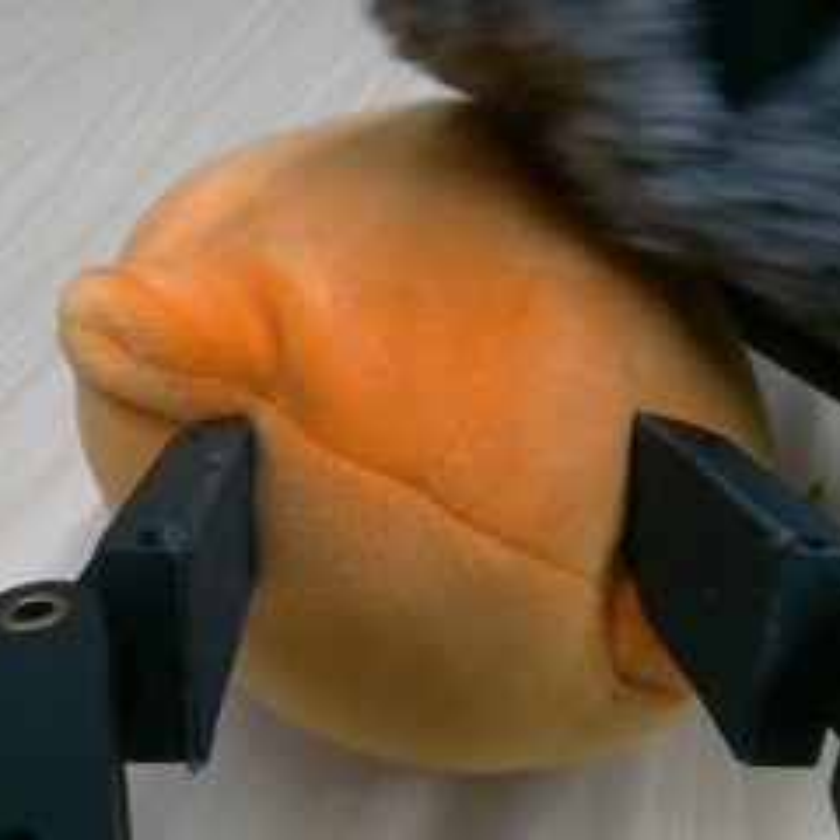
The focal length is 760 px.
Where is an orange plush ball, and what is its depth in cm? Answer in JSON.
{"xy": [404, 435], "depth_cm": 8.9}
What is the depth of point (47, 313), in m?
0.255
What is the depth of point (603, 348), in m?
0.093
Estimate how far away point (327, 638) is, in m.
0.095
